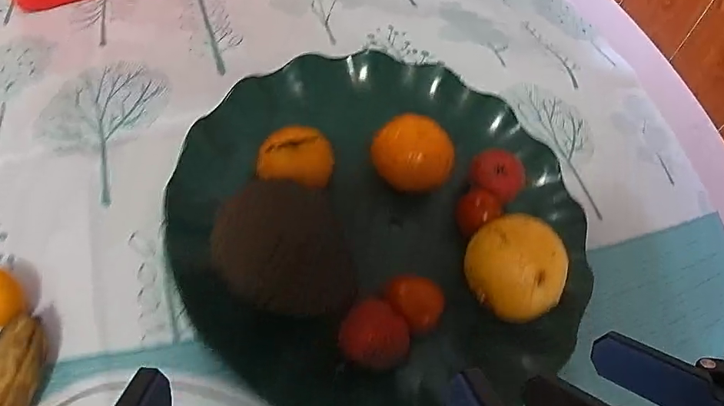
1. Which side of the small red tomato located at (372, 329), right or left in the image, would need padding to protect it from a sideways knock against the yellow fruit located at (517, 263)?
Right.
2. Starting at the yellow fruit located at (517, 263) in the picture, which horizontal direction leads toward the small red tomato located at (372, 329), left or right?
Left.
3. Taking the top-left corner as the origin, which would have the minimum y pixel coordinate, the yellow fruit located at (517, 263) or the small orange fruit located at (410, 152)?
The small orange fruit.
